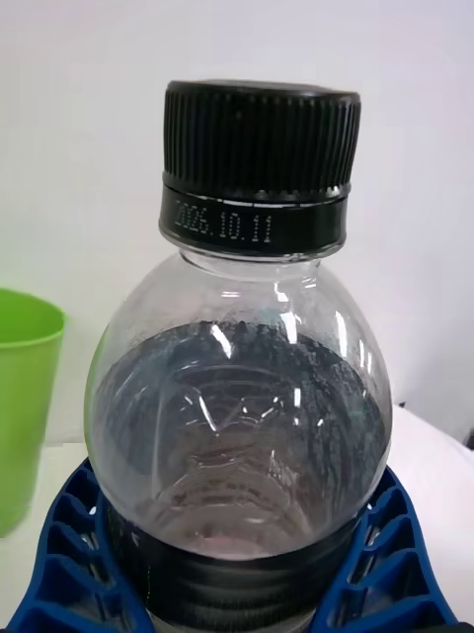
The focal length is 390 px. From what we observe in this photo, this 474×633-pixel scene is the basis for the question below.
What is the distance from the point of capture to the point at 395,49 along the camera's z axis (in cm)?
59.0

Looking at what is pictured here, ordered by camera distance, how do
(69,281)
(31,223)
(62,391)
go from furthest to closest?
(62,391), (69,281), (31,223)

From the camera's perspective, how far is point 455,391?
3.995 feet

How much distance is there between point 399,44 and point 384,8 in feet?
0.19

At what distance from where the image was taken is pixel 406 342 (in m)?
0.95

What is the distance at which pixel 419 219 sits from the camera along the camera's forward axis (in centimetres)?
78.7

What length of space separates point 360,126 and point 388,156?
9.3 centimetres

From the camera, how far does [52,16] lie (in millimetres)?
377

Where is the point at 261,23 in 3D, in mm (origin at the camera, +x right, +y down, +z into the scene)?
(32, -365, 476)

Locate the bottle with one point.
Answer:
(238, 396)

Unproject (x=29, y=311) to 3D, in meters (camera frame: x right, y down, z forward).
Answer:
(-0.243, -0.009, 0.454)

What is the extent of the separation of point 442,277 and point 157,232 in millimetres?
719

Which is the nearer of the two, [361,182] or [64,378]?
[64,378]

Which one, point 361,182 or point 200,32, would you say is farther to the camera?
point 361,182

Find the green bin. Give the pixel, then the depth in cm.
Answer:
[20,396], 35.4 cm

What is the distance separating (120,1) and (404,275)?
27.39 inches

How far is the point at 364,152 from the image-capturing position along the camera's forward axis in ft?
2.12

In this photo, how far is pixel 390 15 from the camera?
56.2 cm

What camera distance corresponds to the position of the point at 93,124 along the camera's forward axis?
1.410 feet
